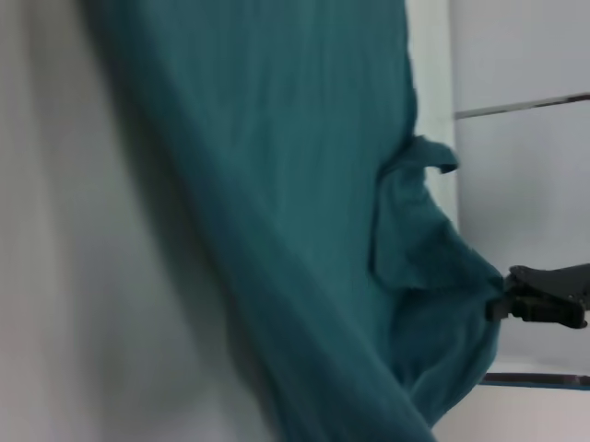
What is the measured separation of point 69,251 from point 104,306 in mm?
26

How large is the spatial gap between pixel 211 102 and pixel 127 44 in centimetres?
6.2

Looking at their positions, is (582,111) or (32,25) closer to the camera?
(32,25)

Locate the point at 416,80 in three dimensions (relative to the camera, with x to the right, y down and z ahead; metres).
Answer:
(0.155, -0.176, 0.687)

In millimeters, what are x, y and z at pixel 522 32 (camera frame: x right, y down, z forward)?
(342, -282, 831)

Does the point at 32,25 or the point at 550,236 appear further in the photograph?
the point at 550,236

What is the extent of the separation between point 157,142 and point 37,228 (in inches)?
2.85

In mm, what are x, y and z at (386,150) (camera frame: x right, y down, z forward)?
(92, -70, 531)

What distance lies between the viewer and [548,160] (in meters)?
0.821

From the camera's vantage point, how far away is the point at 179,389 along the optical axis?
0.807ft

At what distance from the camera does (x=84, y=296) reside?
0.202 m

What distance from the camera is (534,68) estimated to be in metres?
0.825

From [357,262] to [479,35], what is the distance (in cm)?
56.8

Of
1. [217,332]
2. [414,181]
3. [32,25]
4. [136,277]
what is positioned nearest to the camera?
[32,25]

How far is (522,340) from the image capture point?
0.866 meters

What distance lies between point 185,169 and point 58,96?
64mm

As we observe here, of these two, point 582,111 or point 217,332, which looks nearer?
point 217,332

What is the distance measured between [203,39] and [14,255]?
0.478 ft

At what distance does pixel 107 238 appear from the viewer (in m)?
0.214

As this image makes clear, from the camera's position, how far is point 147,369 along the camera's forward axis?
0.752 ft

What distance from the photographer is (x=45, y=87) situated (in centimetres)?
19.2

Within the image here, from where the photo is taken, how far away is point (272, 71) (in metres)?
0.337

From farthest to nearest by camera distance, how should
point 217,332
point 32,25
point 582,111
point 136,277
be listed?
point 582,111
point 217,332
point 136,277
point 32,25
